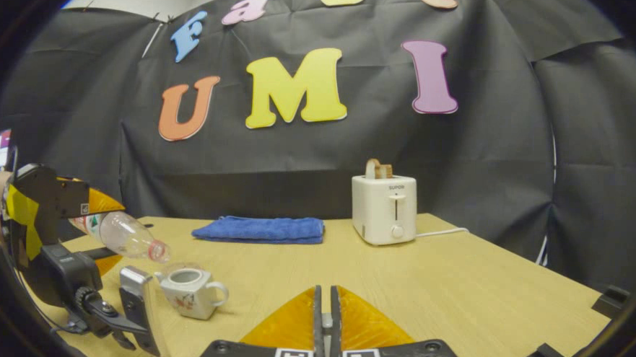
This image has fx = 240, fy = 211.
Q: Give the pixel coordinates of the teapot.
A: column 188, row 291
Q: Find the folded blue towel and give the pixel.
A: column 258, row 230
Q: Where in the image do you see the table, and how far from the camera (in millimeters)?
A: column 442, row 280, 293 millimeters
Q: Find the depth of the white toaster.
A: approximately 477 millimeters
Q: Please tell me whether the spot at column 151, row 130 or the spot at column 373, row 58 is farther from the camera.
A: the spot at column 151, row 130
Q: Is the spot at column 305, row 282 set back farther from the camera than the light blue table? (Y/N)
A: I don't see a light blue table.
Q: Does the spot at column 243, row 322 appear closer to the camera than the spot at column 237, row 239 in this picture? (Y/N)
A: Y
